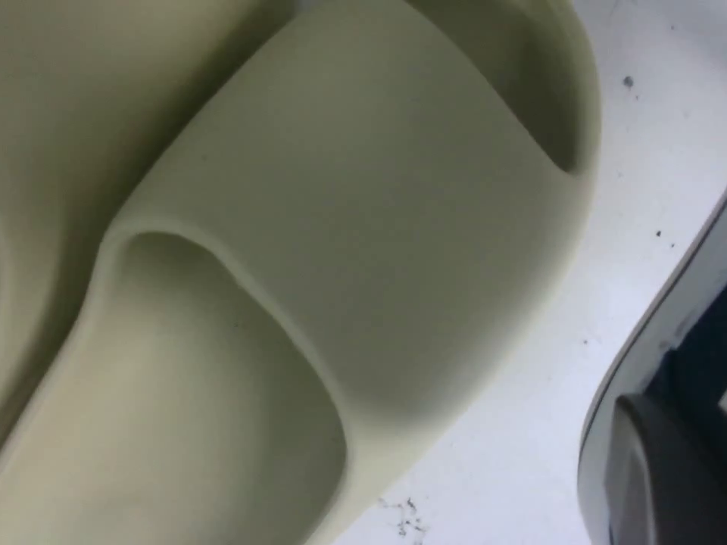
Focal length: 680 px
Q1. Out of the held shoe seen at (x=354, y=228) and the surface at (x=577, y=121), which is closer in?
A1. the held shoe seen at (x=354, y=228)

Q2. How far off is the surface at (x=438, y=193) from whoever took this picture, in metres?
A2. roughly 0.166 meters

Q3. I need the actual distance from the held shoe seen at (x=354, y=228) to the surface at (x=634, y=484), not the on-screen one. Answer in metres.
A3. roughly 0.085 meters

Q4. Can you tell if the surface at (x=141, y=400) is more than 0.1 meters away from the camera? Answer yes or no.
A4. yes

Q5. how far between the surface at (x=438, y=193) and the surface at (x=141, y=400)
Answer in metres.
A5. roughly 0.108 meters

